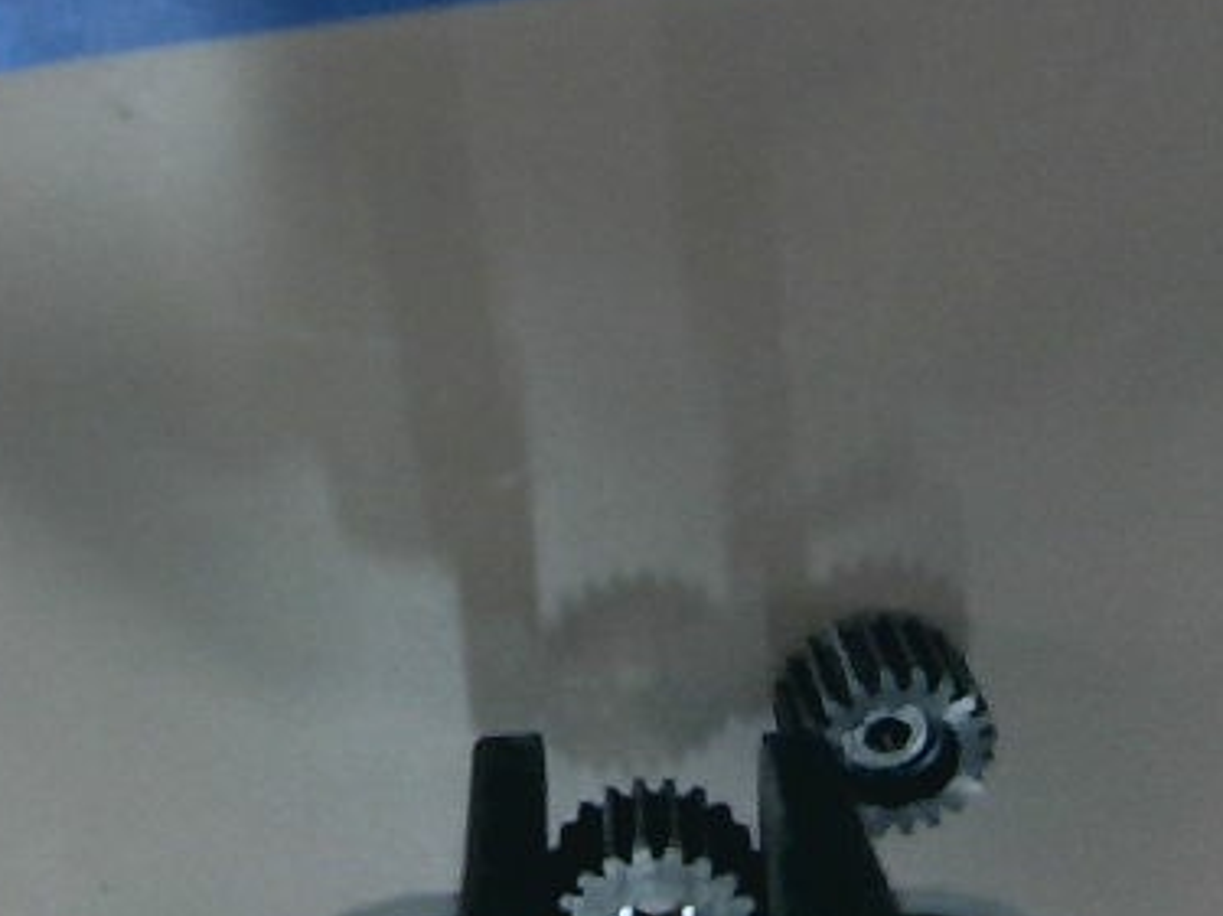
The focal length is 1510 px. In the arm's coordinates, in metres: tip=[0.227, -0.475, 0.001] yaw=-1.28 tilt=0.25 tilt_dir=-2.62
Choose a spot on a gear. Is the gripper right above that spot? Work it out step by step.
Gear: pixel (885, 686)
Spot straight below the gripper: (651, 828)
Error right in the picture ≈ 0.023 m
Error up in the picture ≈ 0.017 m
Picture right, in the arm's axes = (cos(yaw), sin(yaw)) = (cos(-1.28), sin(-1.28)) = (0.287, -0.958)
Picture up, in the arm's axes = (-sin(yaw), cos(yaw)) = (0.958, 0.287)
Move = error right · picture right + error up · picture up = 0.023 · (0.287, -0.958) + 0.017 · (0.958, 0.287) = (0.023, -0.017) m
New position = tip + move = (0.227, -0.475) + (0.023, -0.017) = (0.250, -0.492) m
Distance to move = √(0.023² + (-0.017)²) = 0.029 m
Lined up (within 0.02 m)? 0.029 ≥ 0.02, so no
